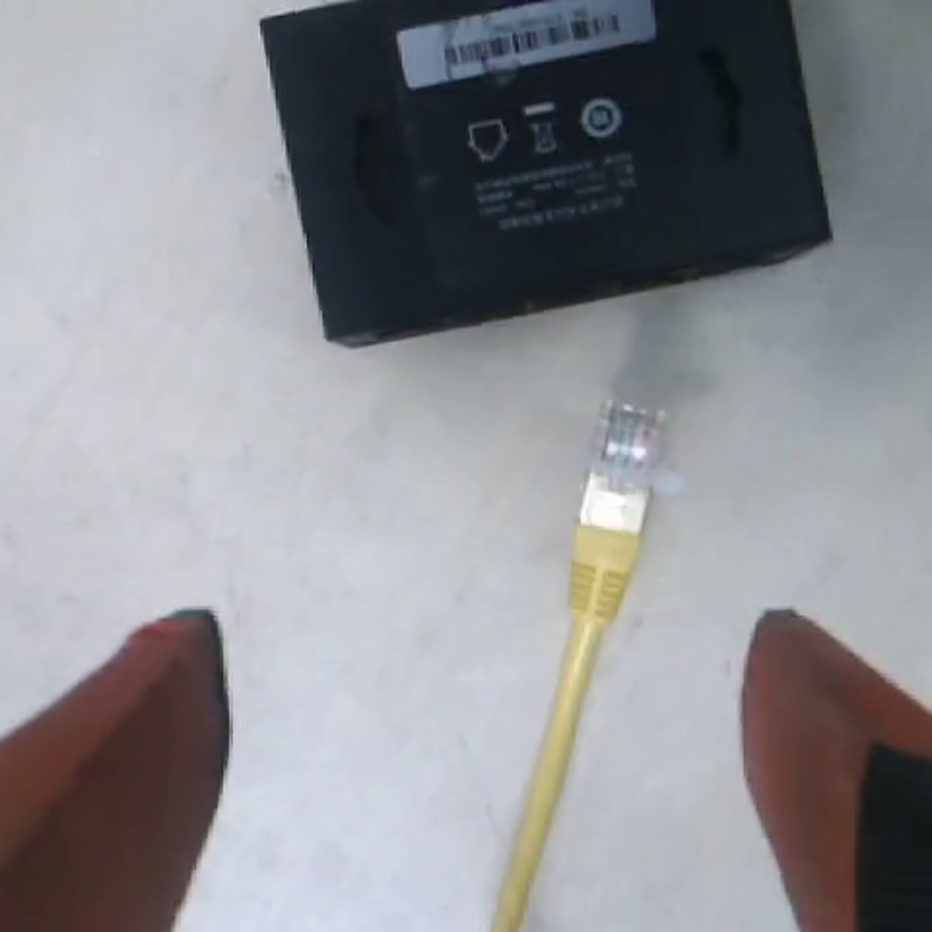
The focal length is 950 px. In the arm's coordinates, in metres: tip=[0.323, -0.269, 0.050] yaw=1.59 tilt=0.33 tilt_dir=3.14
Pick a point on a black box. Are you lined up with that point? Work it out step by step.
Black box: at (501, 160)
Going straight down, the gripper lands at: (484, 582)
Gap right in the picture ≈ 0.002 m
Gap up in the picture ≈ 0.072 m
Picture right, in the arm's axes = (cos(yaw), sin(yaw)) = (cos(1.59), sin(1.59)) = (-0.019, 1.000)
Picture up, in the arm's axes = (-sin(yaw), cos(yaw)) = (-1.000, -0.019)
Move = gap right × picture right + gap up × picture up = 0.002 × (-0.019, 1.000) + 0.072 × (-1.000, -0.019) = (-0.072, 0.001) m
Target = tip + move = (0.323, -0.269) + (-0.072, 0.001) = (0.251, -0.268) m
Length of the move = √((-0.072)² + 0.001²) = 0.072 m
Lined up (within 0.02 m)? 0.072 ≥ 0.02, so no
